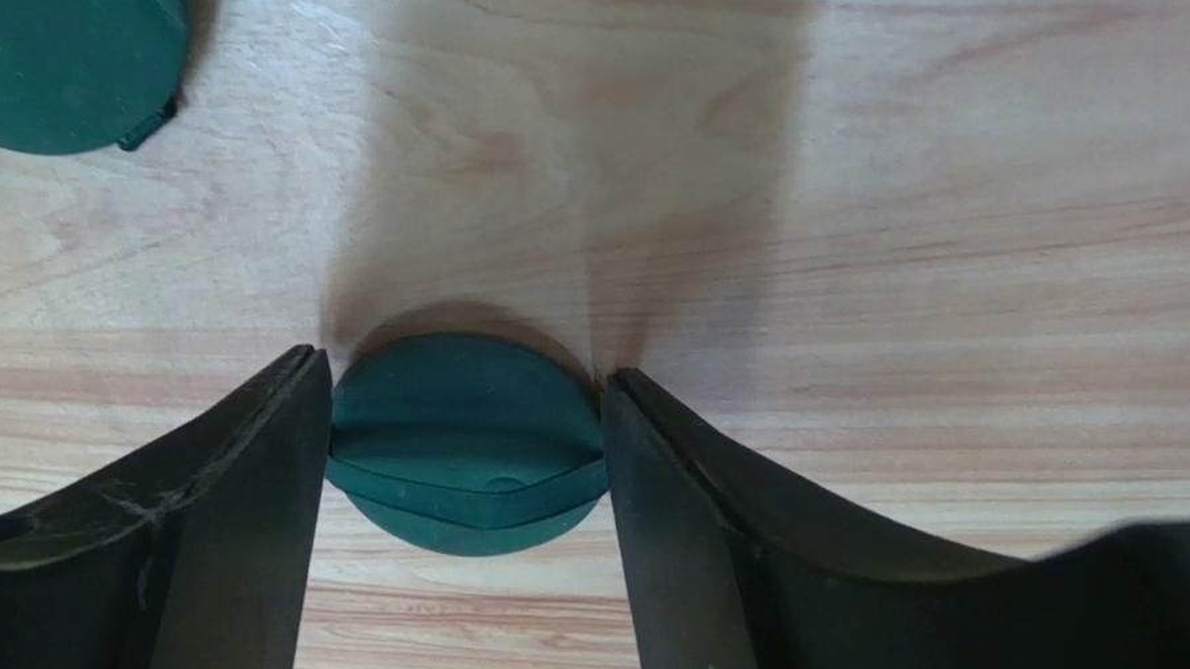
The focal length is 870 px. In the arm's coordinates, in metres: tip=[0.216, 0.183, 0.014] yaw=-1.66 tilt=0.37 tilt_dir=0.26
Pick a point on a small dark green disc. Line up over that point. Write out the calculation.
Small dark green disc: pixel (465, 448)
Where the gripper would land: (470, 382)
Offset right in the image ≈ 0.001 m
Offset up in the image ≈ -0.006 m
Image right, in the arm's axes = (cos(yaw), sin(yaw)) = (cos(-1.66), sin(-1.66)) = (-0.089, -0.996)
Image up, in the arm's axes = (-sin(yaw), cos(yaw)) = (0.996, -0.089)
Move = offset right · image right + offset up · image up = 0.001 · (-0.089, -0.996) + (-0.006) · (0.996, -0.089) = (-0.006, 0.000) m
Goal = tip + move = (0.216, 0.183) + (-0.006, 0.000) = (0.210, 0.183) m
Distance to move = √((-0.006)² + 0.000²) = 0.006 m
Lined up before the move (within 0.02 m)? 0.006 < 0.02, so yes
